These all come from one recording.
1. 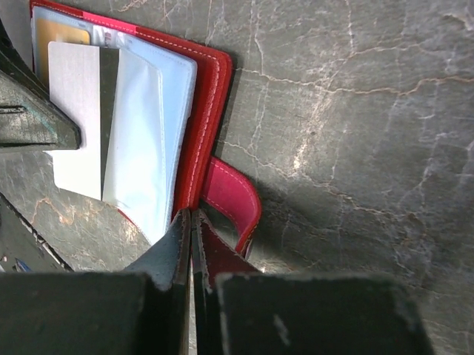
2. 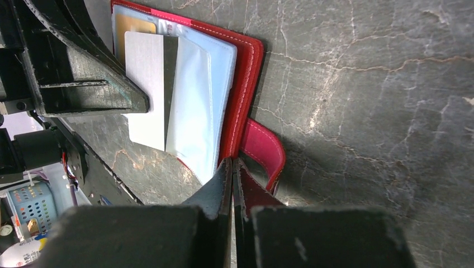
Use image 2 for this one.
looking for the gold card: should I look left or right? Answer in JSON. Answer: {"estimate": "left"}
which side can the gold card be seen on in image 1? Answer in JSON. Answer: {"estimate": "left"}
